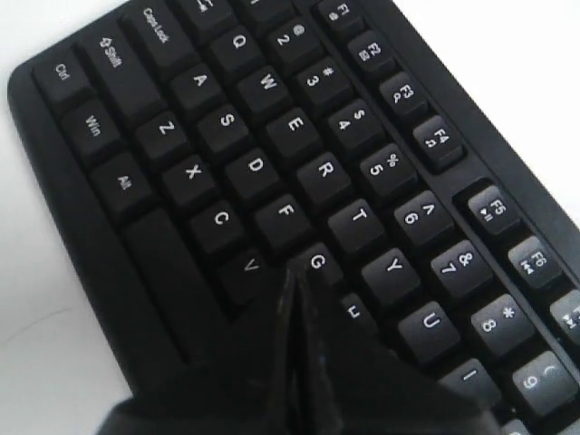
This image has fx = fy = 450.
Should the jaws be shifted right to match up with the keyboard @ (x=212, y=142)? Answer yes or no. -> No
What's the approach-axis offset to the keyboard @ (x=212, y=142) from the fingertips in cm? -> The keyboard @ (x=212, y=142) is 5 centimetres ahead.
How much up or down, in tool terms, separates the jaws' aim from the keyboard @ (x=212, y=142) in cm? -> That's 4 centimetres up, gripper frame.
